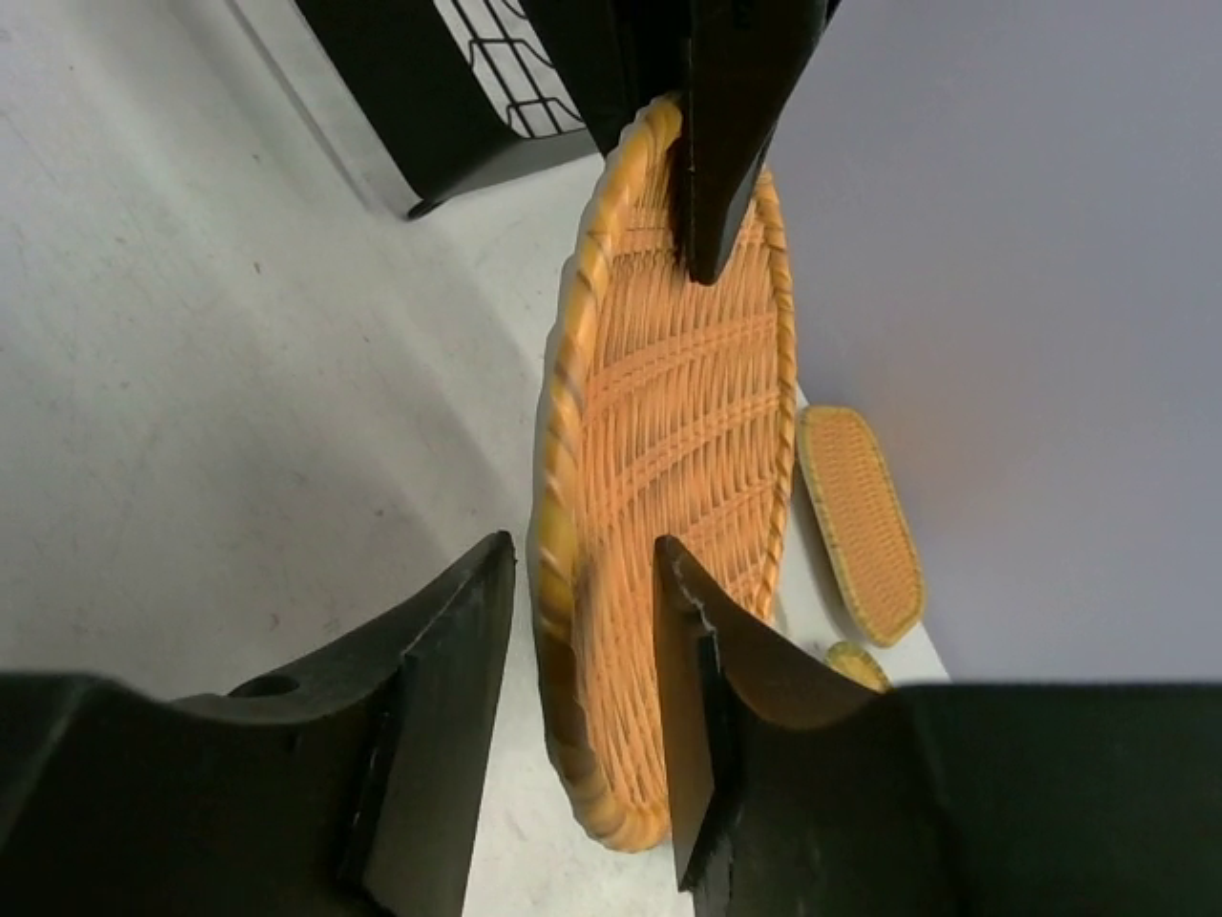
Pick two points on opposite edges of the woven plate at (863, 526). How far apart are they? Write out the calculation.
Actual size ≈ 19.7 cm
Edge pixels: (823, 407), (899, 637)
Apparent size = √((899 − 823)² + (637 − 407)²) = 242 px
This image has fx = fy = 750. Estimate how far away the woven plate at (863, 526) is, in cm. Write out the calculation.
Distance from the camera = focal length × actual size / apparent size = 750 × 19.7 / 242 = 61.1 cm
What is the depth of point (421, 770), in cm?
8.4
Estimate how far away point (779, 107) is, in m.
0.133
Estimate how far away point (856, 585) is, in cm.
56.3
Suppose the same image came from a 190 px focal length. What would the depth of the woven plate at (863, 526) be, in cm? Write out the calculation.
Distance from the camera = focal length × actual size / apparent size = 190 × 19.7 / 242 = 15.5 cm
